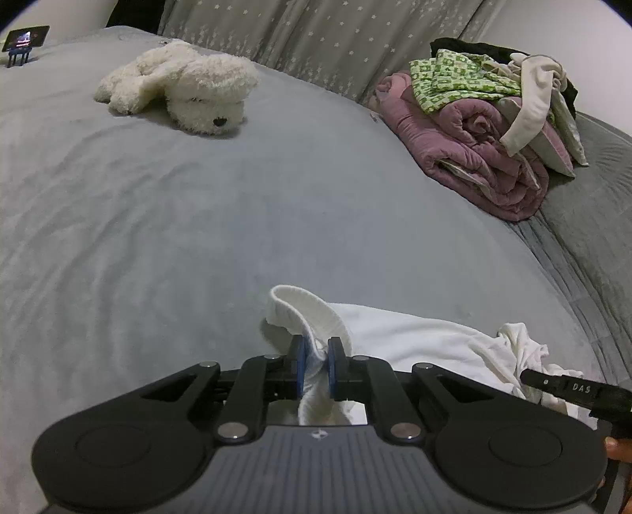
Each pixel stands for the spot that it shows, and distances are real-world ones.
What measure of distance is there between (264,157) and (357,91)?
2.113 meters

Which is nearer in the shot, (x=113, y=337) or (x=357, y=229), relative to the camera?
(x=113, y=337)

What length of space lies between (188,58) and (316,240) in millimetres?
323

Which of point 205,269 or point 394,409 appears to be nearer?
point 394,409

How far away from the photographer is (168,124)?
33.3 centimetres

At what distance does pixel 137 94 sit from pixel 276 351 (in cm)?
39.1

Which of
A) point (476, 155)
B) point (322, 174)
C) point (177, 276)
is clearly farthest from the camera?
point (476, 155)

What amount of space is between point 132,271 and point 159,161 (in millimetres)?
158

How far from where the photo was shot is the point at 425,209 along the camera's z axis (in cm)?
54.0

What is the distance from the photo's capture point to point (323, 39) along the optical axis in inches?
66.95

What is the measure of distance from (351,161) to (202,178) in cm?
33.2

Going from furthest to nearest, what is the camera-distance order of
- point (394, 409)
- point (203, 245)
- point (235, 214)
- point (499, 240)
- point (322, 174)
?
point (499, 240), point (322, 174), point (235, 214), point (203, 245), point (394, 409)

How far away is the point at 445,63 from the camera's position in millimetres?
823

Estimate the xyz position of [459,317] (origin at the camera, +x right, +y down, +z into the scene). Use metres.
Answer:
(0.172, 0.054, 0.327)

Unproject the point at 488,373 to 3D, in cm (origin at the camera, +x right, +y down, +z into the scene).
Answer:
(17.3, 10.1, 25.0)

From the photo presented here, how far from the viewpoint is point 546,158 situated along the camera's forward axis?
730mm

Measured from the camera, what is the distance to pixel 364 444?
0.183 feet

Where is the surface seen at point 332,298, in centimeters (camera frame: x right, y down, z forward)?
(1.2, 2.1, 25.1)

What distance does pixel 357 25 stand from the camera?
5.309 ft

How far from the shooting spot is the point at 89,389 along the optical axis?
0.370 feet

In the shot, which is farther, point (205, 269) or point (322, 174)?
point (322, 174)

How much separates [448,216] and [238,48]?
6.937 ft

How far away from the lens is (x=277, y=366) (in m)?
0.101
